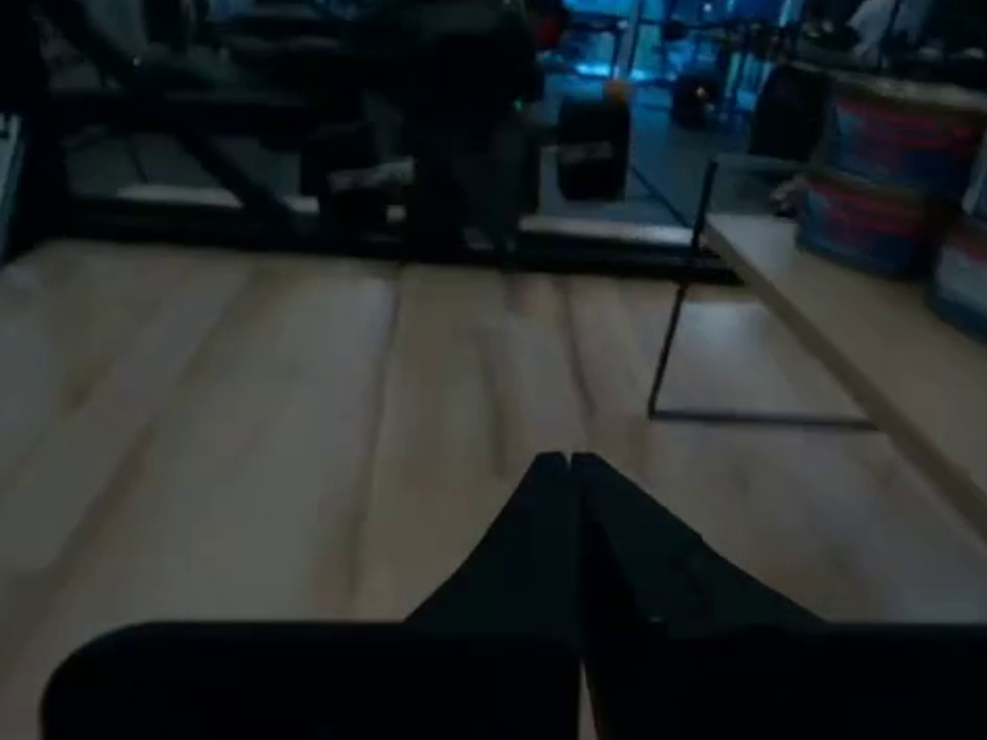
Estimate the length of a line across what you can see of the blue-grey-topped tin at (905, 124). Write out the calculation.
Real size ≈ 4.7 cm
Opposite edges: (891, 185), (916, 83)
Size in the image = √((916 − 891)² + (185 − 83)²) = 105 px
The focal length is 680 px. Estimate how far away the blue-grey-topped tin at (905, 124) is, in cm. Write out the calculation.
Depth = focal length × real size ÷ size in the image = 680 × 4.7 ÷ 105 = 30.4 cm
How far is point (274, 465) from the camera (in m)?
0.389
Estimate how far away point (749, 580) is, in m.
0.066
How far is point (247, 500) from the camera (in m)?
0.360
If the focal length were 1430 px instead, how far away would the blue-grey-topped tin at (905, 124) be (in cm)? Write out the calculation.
Depth = focal length × real size ÷ size in the image = 1430 × 4.7 ÷ 105 = 64.0 cm
